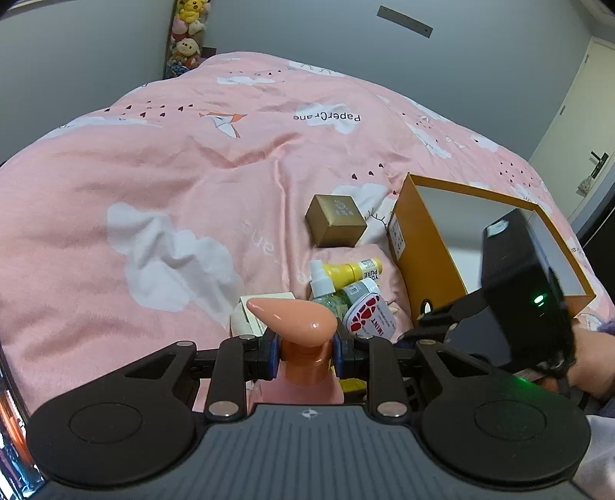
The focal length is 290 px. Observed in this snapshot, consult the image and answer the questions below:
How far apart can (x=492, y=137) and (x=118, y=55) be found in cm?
290.4

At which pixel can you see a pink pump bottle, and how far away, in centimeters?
(300, 331), 11.2 centimeters

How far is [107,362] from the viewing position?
0.128 meters

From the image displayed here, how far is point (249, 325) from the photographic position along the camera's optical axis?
9.99 inches

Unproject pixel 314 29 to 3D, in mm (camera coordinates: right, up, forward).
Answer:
(38, 1642, 1588)

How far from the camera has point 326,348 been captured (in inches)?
4.70

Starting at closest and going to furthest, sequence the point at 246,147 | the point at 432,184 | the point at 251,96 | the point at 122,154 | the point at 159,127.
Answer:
the point at 122,154 < the point at 159,127 < the point at 432,184 < the point at 246,147 < the point at 251,96

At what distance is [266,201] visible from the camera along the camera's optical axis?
1.202 feet

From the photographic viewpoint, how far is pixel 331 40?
5.417ft

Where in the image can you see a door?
[588,115]

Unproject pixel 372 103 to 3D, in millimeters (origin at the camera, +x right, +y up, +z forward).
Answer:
(179, 433, 715)

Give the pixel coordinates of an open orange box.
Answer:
(431, 246)

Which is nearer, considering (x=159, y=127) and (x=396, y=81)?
(x=159, y=127)

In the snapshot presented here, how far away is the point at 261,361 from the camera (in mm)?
99

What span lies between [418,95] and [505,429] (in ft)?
7.917

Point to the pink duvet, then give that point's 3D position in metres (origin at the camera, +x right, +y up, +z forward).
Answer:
[192, 173], at (-0.141, 0.101, 0.317)

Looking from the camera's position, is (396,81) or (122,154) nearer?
(122,154)

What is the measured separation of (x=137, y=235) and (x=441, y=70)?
2.374m

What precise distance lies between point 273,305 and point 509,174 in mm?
1234

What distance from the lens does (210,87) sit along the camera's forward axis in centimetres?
61.4

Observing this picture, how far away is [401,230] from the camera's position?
0.400 meters
